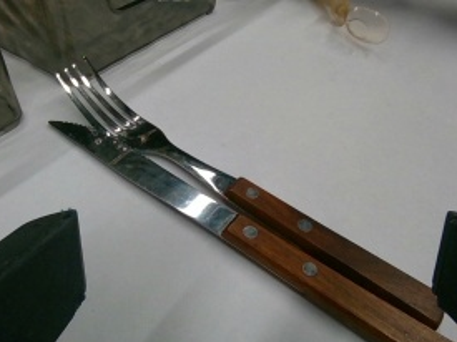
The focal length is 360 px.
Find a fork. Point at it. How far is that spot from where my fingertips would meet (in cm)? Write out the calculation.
Where the fingertips would meet: at (256, 222), depth ≈ 11.4 cm
Fork: at (115, 120), depth ≈ 18.9 cm
Forward = object depth - fingertip depth = 18.9 - 11.4 = 7.5 cm
Right of the fingertips ≈ -6.7 cm
Down from the fingertips ≈ -4.9 cm
Distance = sqrt(forward^2 + right^2 + down^2) = sqrt(7.5^2 + (-6.7)^2 + (-4.9)^2) = 11.2 cm
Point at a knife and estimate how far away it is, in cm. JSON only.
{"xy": [407, 341], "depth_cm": 12.7}
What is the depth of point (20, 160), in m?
0.166
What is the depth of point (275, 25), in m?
0.287
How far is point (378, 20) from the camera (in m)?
0.324
